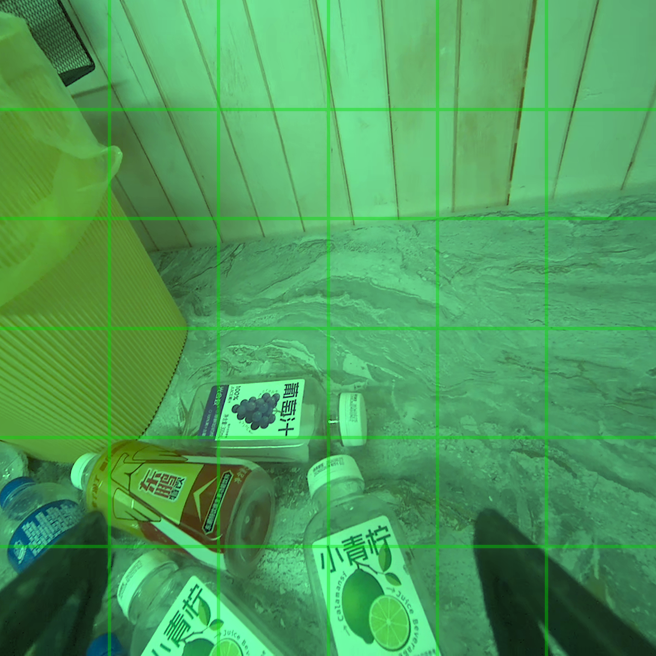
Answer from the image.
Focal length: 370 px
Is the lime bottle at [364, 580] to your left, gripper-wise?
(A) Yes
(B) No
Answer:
(B) No
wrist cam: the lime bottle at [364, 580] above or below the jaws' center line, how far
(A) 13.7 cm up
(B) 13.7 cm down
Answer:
(B) 13.7 cm down
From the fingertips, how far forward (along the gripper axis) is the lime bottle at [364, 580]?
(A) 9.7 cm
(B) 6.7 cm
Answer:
(B) 6.7 cm
